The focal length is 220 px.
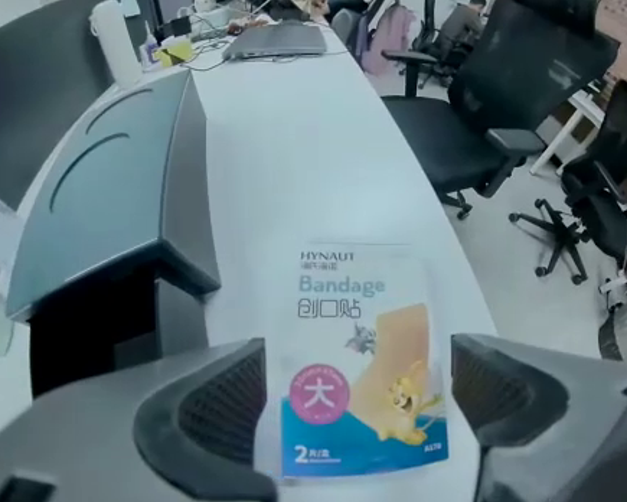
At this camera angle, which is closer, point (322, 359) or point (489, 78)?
point (322, 359)

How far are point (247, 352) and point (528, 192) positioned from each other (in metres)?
1.999

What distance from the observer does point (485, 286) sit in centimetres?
87.1

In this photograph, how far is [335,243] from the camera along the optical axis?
0.532 feet

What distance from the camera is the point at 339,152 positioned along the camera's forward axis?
0.209 meters

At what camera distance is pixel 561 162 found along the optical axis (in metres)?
1.288

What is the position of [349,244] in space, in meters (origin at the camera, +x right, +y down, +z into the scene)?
(0.027, -0.005, 0.161)

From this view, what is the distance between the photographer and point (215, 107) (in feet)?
0.863

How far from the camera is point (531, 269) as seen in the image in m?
0.872

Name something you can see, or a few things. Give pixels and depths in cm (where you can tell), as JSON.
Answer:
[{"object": "bandage box", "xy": [352, 302], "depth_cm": 13.7}, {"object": "open box", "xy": [90, 335]}]

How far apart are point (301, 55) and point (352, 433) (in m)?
0.565

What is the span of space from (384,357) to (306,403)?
4.7 centimetres

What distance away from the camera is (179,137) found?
0.140 meters

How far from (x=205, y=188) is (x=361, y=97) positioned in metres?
0.246

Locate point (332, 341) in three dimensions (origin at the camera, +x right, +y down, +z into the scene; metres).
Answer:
(0.009, 0.051, 0.118)

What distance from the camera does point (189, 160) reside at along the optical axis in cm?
15.4

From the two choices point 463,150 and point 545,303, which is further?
point 545,303

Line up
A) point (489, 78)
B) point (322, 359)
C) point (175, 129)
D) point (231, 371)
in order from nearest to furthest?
point (231, 371) → point (322, 359) → point (175, 129) → point (489, 78)
